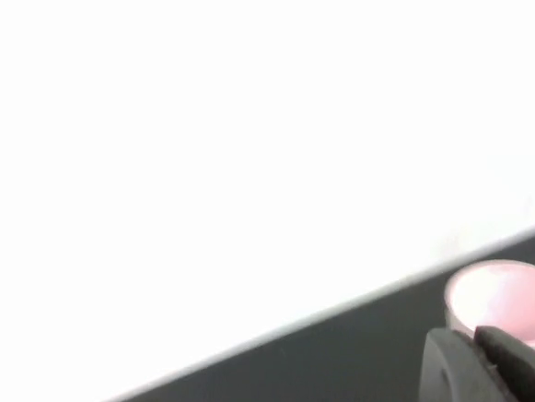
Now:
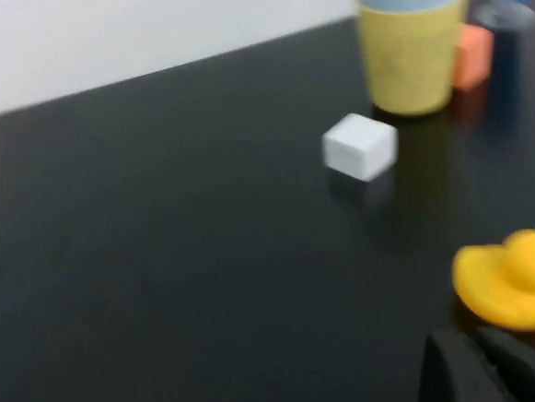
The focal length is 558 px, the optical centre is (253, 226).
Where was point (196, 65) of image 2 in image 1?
[261, 356]
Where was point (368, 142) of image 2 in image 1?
out of view
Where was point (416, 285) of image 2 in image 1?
out of view
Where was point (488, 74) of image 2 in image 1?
out of view
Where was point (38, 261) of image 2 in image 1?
out of view
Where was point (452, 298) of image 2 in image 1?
out of view
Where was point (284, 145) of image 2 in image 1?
out of view
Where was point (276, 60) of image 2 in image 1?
[341, 350]
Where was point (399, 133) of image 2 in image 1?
out of view
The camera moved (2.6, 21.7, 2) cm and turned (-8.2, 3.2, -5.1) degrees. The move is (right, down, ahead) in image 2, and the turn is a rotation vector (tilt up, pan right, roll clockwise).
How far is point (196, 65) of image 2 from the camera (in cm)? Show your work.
Match in image 1: (261, 356)
Lens distortion: small
Without the rotation = (261, 356) rotated by (8.2, -3.2, 5.1) degrees = (222, 273)
Disparity in y = 273 - 65 = 208 px
Pixels from centre = 273 - 226 = 47 px
Depth = (focal length · move down - pixels from centre · move ahead) / disparity = (558 · 21.7 - 47 · 2) / 208 = (12108.6 - 94) / 208 = 12014.6 / 208 = 57.8 cm
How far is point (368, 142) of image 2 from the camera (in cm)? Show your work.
Match in image 1: out of view, so can't triangulate
Depth by eye ≈ 38.1 cm
